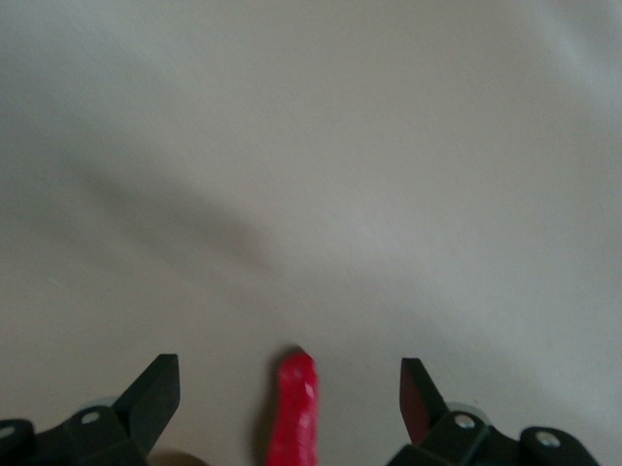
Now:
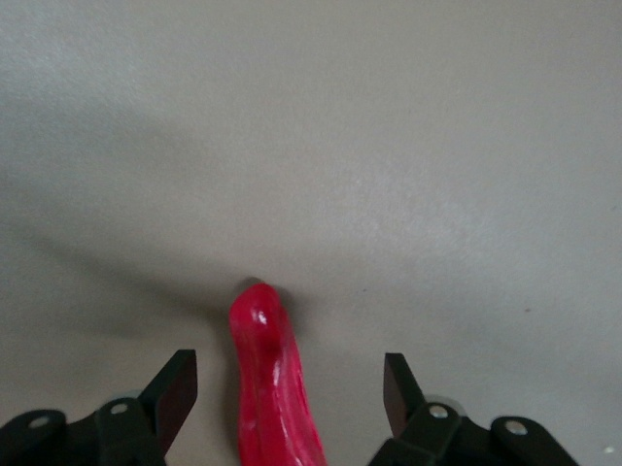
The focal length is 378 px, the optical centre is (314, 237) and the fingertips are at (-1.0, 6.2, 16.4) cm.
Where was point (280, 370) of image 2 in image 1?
[305, 414]
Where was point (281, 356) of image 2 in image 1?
[307, 404]
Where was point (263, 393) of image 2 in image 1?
[291, 428]
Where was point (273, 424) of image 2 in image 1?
[294, 450]
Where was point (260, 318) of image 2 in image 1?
[299, 376]
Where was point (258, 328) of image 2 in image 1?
[296, 382]
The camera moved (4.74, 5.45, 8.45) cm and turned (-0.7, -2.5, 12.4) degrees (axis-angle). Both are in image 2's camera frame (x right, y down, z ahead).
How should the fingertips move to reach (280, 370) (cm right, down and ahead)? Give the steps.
Same point in image 1: (305, 414)
Lens distortion: small
Corrected for the turn = (305, 414) rotated by (0.7, 2.5, -12.4) degrees = (359, 405)
Parallax in x = 359 - 280 = 79 px
Pixels from centre = 359 - 314 = 45 px
Depth = (focal length * move right - pixels from centre * move ahead) / parallax = (378 * 4.74 - 45 * 8.45) / 79 = (1791.72 - 380.25) / 79 = 1411.47 / 79 = 17.9 cm
Right of the camera = (x - centre x) * depth / focal length = (280 - 314) * 17.9 / 378 = -1.6 cm
Down from the camera = (y - centre y) * depth / focal length = (370 - 237) * 17.9 / 378 = 6.3 cm
Offset = (right, down, depth) - fingertips = (-1.6, 6.3, 17.9) - (-1.0, 6.2, 16.4) = (-0.6, 0.1, 1.5) cm
Would the fingertips close on that exact spot? maybe
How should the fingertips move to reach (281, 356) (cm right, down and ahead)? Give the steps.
Same point in image 1: (307, 404)
Lens distortion: small
Corrected for the turn = (307, 404) rotated by (0.7, 2.5, -12.4) degrees = (359, 395)
Parallax in x = 359 - 281 = 78 px
Pixels from centre = 359 - 314 = 45 px
Depth = (focal length * move right - pixels from centre * move ahead) / parallax = (378 * 4.74 - 45 * 8.45) / 78 = (1791.72 - 380.25) / 78 = 1411.47 / 78 = 18.1 cm
Right of the camera = (x - centre x) * depth / focal length = (281 - 314) * 18.1 / 378 = -1.6 cm
Down from the camera = (y - centre y) * depth / focal length = (356 - 237) * 18.1 / 378 = 5.7 cm
Offset = (right, down, depth) - fingertips = (-1.6, 5.7, 18.1) - (-1.0, 6.2, 16.4) = (-0.6, -0.5, 1.7) cm
Would the fingertips close on that exact spot? no
